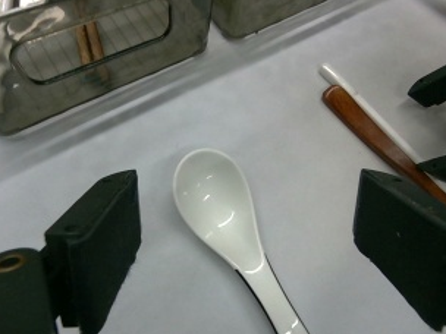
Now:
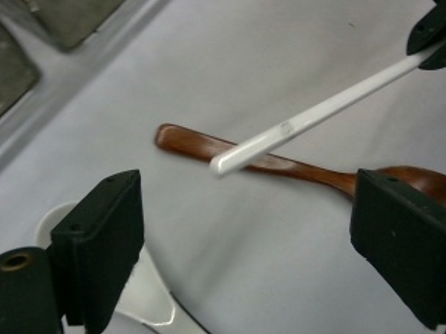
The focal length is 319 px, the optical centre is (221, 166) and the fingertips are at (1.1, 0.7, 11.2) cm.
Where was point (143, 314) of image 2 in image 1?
[237, 259]
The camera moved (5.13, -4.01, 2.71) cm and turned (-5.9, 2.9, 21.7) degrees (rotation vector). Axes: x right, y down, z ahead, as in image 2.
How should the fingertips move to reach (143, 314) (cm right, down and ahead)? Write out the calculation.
Match in image 1: (237, 259)
Lens distortion: small
With the camera's turn undone = (237, 259) rotated by (5.9, -2.9, -21.7) degrees = (247, 216)
Parallax in x = 247 - 143 = 104 px
Pixels from centre = 247 - 221 = 26 px
Depth = (focal length * move right - pixels from centre * move ahead) / parallax = (319 * 5.13 - 26 * 2.71) / 104 = (1636.47 - 70.46) / 104 = 1566.01 / 104 = 15.1 cm
Right of the camera = (x - centre x) * depth / focal length = (143 - 221) * 15.1 / 319 = -3.7 cm
Down from the camera = (y - centre y) * depth / focal length = (314 - 166) * 15.1 / 319 = 7.0 cm
From the fingertips = (right, down, depth) - fingertips = (-3.7, 7.0, 15.1) - (1.1, 0.7, 11.2) = (-4.8, 6.3, 3.9) cm
Would the fingertips close on that exact spot? no
